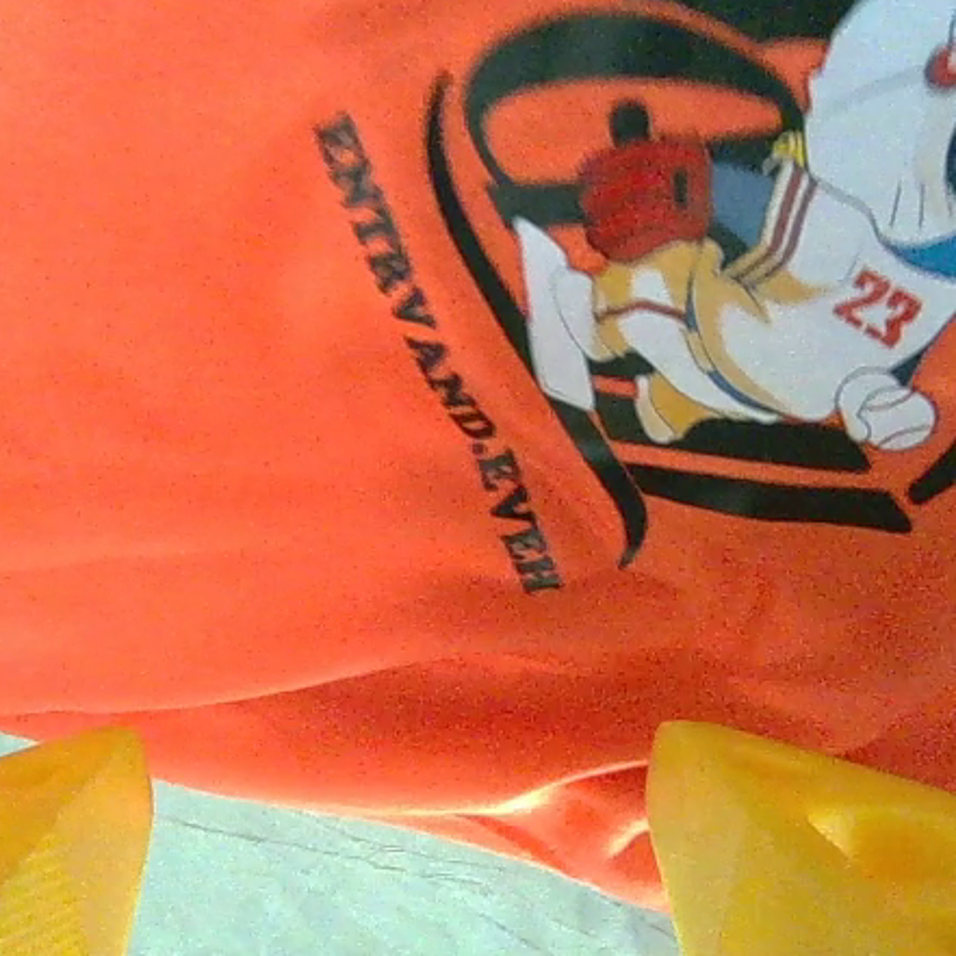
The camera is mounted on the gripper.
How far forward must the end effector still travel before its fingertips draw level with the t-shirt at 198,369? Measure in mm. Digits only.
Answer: 59
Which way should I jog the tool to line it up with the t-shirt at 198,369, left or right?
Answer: left
